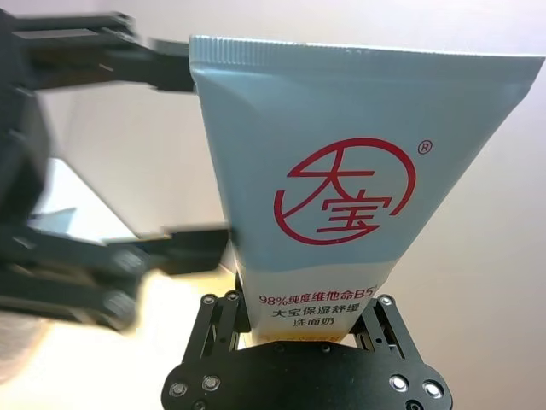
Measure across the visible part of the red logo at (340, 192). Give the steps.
True size ≈ 3.9 cm
Edges: (278, 224), (410, 158)
Size in pixels = √((410 - 278)² + (224 - 158)²) = 148 px
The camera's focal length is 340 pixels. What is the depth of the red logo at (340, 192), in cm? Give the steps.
Distance from the camera = focal length × true size / size in pixels = 340 × 3.9 / 148 = 9.0 cm
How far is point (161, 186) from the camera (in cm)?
54.0
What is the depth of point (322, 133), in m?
0.08
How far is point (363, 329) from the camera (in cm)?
13.9
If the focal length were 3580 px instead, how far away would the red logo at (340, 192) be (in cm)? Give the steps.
Distance from the camera = focal length × true size / size in pixels = 3580 × 3.9 / 148 = 94.3 cm
